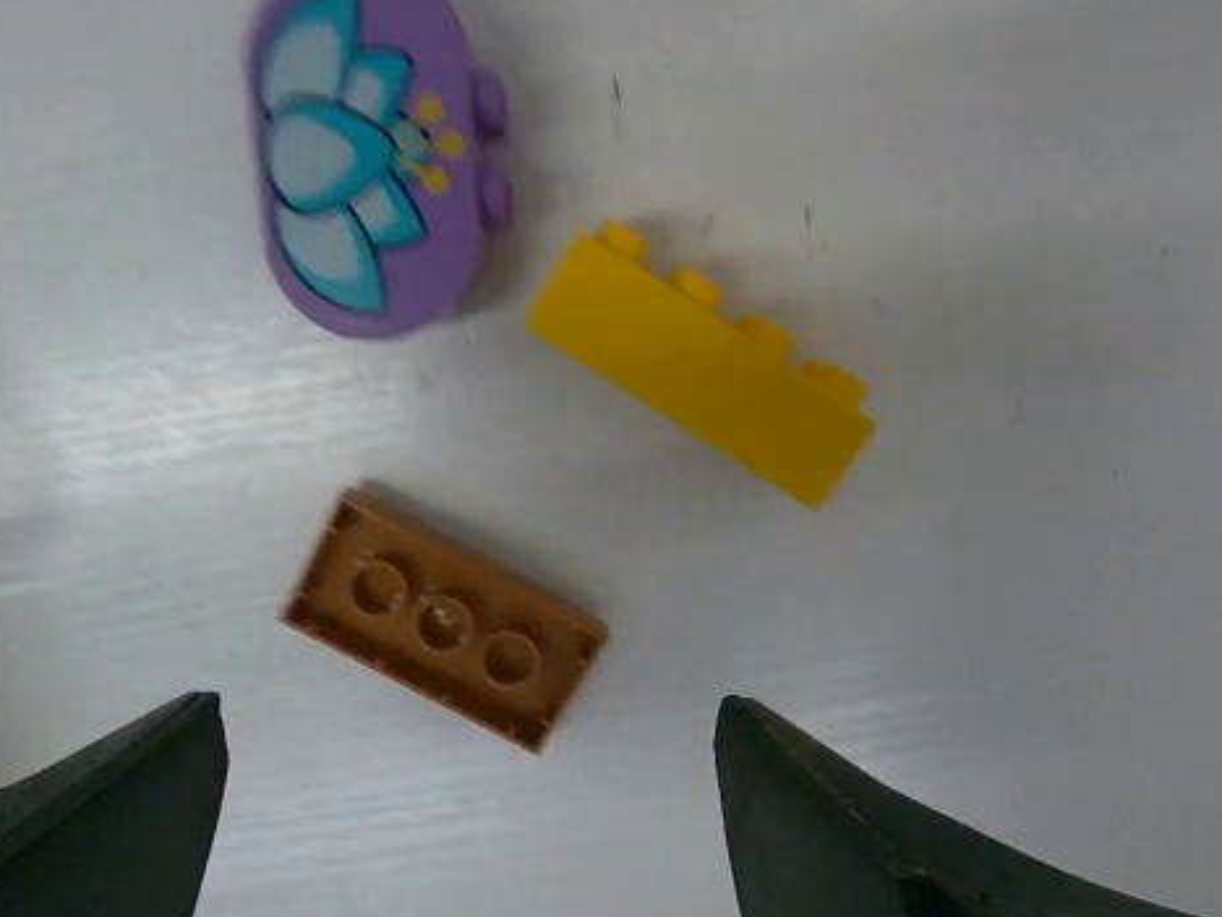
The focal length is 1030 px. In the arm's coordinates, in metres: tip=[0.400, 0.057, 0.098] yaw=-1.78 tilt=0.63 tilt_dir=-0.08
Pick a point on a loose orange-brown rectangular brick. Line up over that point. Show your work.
Loose orange-brown rectangular brick: pixel (445, 615)
Going straight down, the gripper lands at: (512, 598)
Error right in the picture ≈ -0.015 m
Error up in the picture ≈ -0.005 m
Picture right, in the arm's axes = (cos(yaw), sin(yaw)) = (cos(-1.78), sin(-1.78)) = (-0.208, -0.978)
Picture up, in the arm's axes = (-sin(yaw), cos(yaw)) = (0.978, -0.208)
Move = error right · picture right + error up · picture up = -0.015 · (-0.208, -0.978) + (-0.005) · (0.978, -0.208) = (-0.002, 0.016) m
Target = tip + move = (0.400, 0.057) + (-0.002, 0.016) = (0.398, 0.073) m
Distance to move = √((-0.002)² + 0.016²) = 0.016 m
Already lined up (within 0.02 m)? 0.016 < 0.02, so yes
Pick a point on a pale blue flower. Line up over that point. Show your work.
Pale blue flower: pixel (374, 147)
Going straight down, the gripper lands at: (512, 598)
Error right in the picture ≈ -0.022 m
Error up in the picture ≈ 0.085 m
Picture right, in the arm's axes = (cos(yaw), sin(yaw)) = (cos(-1.78), sin(-1.78)) = (-0.208, -0.978)
Picture up, in the arm's axes = (-sin(yaw), cos(yaw)) = (0.978, -0.208)
Move = error right · picture right + error up · picture up = -0.022 · (-0.208, -0.978) + 0.085 · (0.978, -0.208) = (0.088, 0.004) m
Target = tip + move = (0.400, 0.057) + (0.088, 0.004) = (0.488, 0.061) m
Distance to move = √(0.088² + 0.004²) = 0.088 m
Already lined up (within 0.02 m)? 0.088 ≥ 0.02, so no
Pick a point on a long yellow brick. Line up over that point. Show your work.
Long yellow brick: pixel (701, 395)
Going straight down, the gripper lands at: (512, 598)
Error right in the picture ≈ 0.036 m
Error up in the picture ≈ 0.043 m
Picture right, in the arm's axes = (cos(yaw), sin(yaw)) = (cos(-1.78), sin(-1.78)) = (-0.208, -0.978)
Picture up, in the arm's axes = (-sin(yaw), cos(yaw)) = (0.978, -0.208)
Move = error right · picture right + error up · picture up = 0.036 · (-0.208, -0.978) + 0.043 · (0.978, -0.208) = (0.035, -0.044) m
Target = tip + move = (0.400, 0.057) + (0.035, -0.044) = (0.435, 0.013) m
Distance to move = √(0.035² + (-0.044)²) = 0.056 m
Already lined up (within 0.02 m)? 0.056 ≥ 0.02, so no
